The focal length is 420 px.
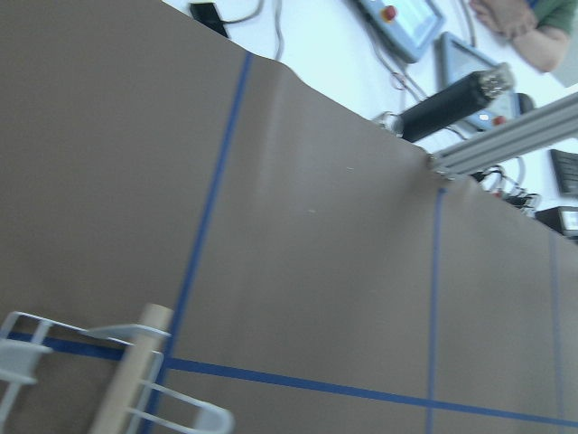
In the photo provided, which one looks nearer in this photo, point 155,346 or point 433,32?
point 155,346

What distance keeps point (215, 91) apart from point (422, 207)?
1.250ft

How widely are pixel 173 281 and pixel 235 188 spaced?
5.24 inches

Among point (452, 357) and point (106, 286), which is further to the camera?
point (452, 357)

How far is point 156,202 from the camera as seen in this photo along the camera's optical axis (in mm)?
442

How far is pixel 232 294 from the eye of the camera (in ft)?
1.529

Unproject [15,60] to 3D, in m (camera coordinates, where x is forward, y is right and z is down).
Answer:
(0.398, -0.261, -0.151)

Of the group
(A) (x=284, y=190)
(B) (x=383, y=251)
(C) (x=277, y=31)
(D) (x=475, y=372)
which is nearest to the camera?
(A) (x=284, y=190)

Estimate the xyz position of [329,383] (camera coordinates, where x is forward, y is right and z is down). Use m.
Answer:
(0.510, 0.049, 0.201)

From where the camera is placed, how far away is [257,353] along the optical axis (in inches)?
18.37

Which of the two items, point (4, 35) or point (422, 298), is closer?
point (4, 35)

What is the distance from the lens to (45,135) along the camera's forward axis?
0.397 metres

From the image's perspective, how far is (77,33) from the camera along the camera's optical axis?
17.20 inches

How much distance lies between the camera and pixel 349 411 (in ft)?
1.700

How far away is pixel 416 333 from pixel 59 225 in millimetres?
489

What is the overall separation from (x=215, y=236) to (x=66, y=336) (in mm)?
174

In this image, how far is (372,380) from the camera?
55.0cm

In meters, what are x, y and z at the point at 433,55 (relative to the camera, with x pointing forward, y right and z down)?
(1.014, 0.349, -0.395)

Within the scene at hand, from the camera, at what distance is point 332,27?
0.829 m

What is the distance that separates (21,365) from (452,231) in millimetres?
639

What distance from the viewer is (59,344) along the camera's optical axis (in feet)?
1.186

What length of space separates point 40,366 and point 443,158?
2.042 feet

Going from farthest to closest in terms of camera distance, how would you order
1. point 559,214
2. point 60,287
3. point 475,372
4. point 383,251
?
point 559,214
point 475,372
point 383,251
point 60,287
